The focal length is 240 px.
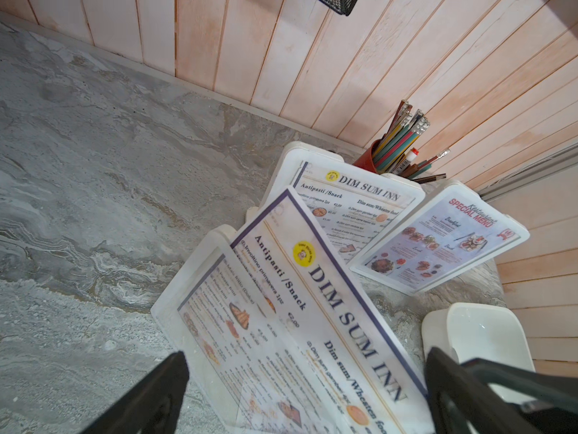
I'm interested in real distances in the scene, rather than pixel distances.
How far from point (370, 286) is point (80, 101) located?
52.1 centimetres

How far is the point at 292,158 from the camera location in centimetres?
21.2

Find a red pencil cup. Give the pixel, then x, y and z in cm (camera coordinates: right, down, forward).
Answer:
(373, 153), at (14.4, -9.9, 40.4)

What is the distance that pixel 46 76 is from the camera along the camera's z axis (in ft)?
1.17

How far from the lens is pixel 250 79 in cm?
43.9

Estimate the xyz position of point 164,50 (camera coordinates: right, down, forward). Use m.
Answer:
(-0.191, -0.241, 0.396)

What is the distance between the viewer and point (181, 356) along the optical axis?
0.320ft

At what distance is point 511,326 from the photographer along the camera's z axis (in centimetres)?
46.7

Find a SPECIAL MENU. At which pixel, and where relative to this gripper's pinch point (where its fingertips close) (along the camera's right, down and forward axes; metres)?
(441, 239), offset (0.224, -0.019, 0.256)

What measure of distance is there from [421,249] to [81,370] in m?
0.45

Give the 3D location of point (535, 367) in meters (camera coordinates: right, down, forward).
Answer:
(0.623, 0.354, 0.561)

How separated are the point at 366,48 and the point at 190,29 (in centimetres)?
27.0

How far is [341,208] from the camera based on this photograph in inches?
10.35

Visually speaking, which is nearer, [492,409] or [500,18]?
[492,409]

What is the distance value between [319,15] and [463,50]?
249 mm

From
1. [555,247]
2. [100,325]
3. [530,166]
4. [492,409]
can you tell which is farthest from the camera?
[530,166]

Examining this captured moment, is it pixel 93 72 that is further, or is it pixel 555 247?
pixel 555 247

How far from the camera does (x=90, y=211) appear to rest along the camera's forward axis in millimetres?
320

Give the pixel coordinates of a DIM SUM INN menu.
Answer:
[339, 301]

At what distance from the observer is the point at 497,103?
18.57 inches
